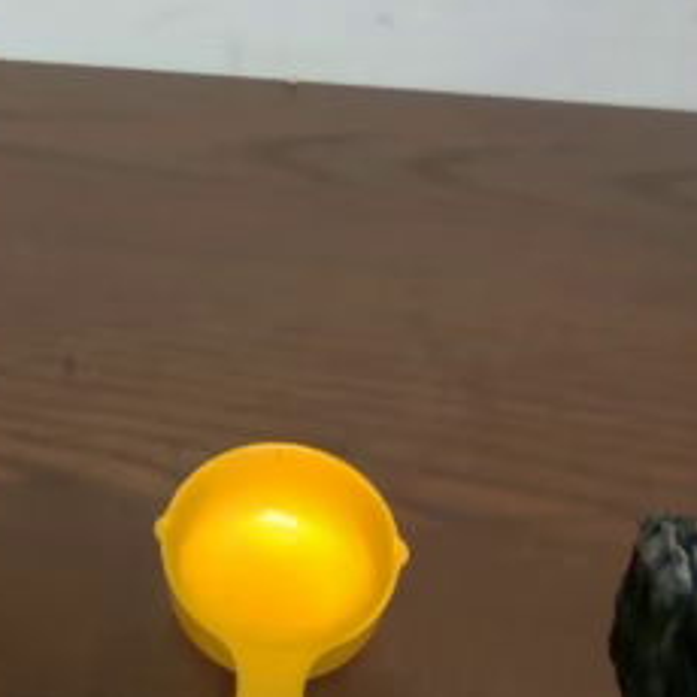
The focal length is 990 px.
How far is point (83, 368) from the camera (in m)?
0.371
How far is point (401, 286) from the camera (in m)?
0.425
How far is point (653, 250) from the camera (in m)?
0.454
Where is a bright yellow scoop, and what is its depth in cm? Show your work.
Position in the image: (283, 550)
Edges: (193, 638), (395, 583)
Size in pixels = √((395 - 193)² + (638 - 583)²) = 209 px
Real size ≈ 5.5 cm
Depth = focal length × real size / size in pixels = 990 × 5.5 / 209 = 26.1 cm
